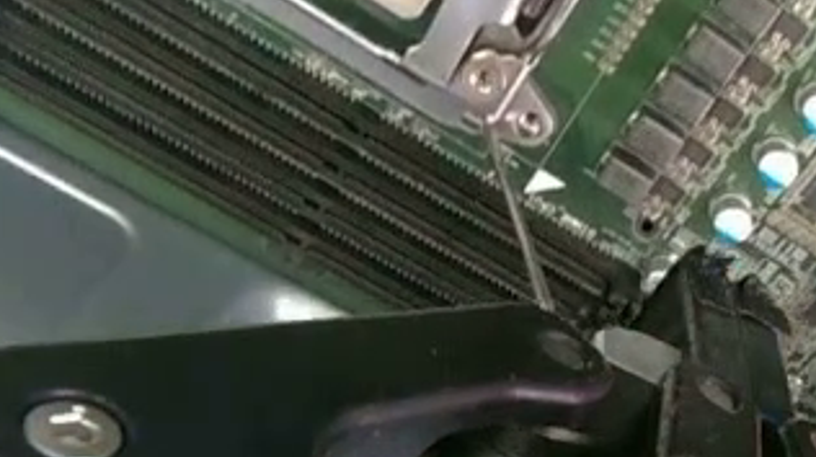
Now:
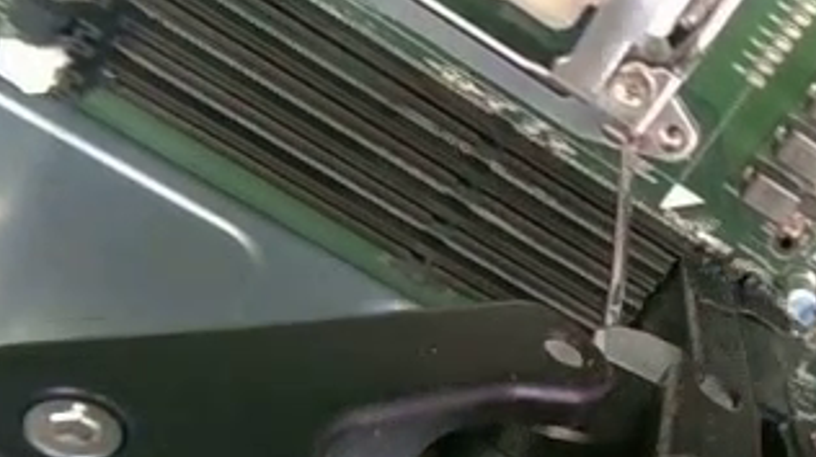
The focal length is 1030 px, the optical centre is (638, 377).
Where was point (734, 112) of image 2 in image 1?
[588, 98]
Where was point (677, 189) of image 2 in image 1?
[539, 174]
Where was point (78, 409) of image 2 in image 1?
on the gripper
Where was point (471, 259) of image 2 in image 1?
[346, 243]
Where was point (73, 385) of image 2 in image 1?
on the gripper
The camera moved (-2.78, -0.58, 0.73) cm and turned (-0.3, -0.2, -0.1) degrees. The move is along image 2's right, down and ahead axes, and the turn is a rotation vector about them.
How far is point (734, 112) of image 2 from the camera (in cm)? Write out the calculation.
Match in image 1: (588, 98)
Lens distortion: small
Without the rotation = (588, 98) rotated by (0.3, 0.2, 0.1) degrees = (592, 92)
Parallax in x = 592 - 734 = -142 px
Pixels from centre = 592 - 638 = -46 px
Depth = (focal length * move right - pixels from centre * move ahead) / parallax = (1030 * (-2.78) - (-46) * 0.73) / (-142) = (-2863.4 - (-33.58)) / (-142) = -2829.82 / (-142) = 19.9 cm
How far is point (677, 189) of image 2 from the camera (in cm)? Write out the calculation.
Match in image 1: (539, 174)
Lens distortion: small
Without the rotation = (539, 174) rotated by (0.3, 0.2, 0.1) degrees = (543, 168)
Parallax in x = 543 - 677 = -134 px
Pixels from centre = 543 - 638 = -95 px
Depth = (focal length * move right - pixels from centre * move ahead) / parallax = (1030 * (-2.78) - (-95) * 0.73) / (-134) = (-2863.4 - (-69.35)) / (-134) = -2794.05 / (-134) = 20.9 cm
